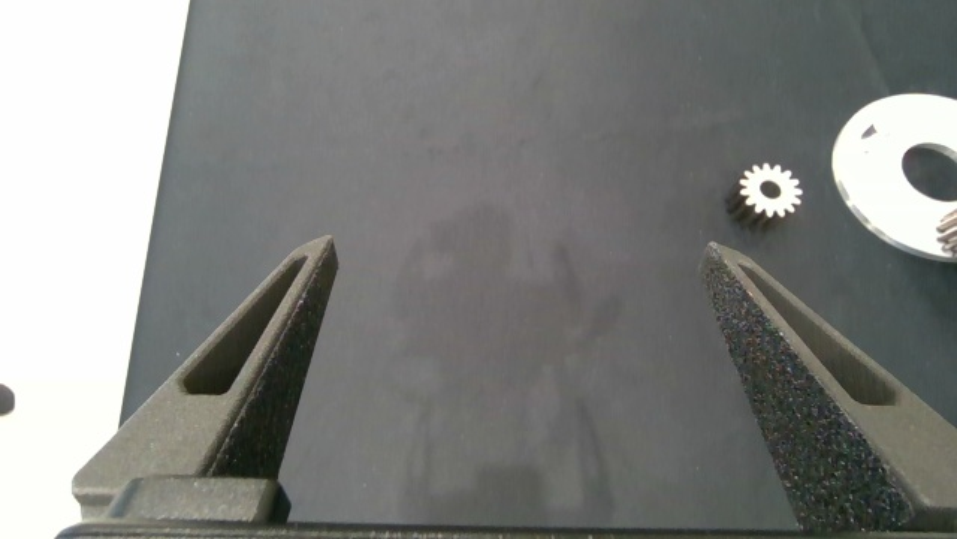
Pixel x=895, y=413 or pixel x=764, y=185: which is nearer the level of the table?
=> Pixel x=764, y=185
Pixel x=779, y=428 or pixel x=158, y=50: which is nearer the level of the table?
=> Pixel x=158, y=50
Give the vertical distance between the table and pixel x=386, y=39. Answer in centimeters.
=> 0 cm
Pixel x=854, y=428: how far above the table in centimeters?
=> 26 cm
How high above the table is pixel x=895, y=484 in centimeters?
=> 26 cm
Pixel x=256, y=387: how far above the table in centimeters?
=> 26 cm
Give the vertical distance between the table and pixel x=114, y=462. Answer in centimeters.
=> 27 cm
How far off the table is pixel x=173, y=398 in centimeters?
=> 26 cm
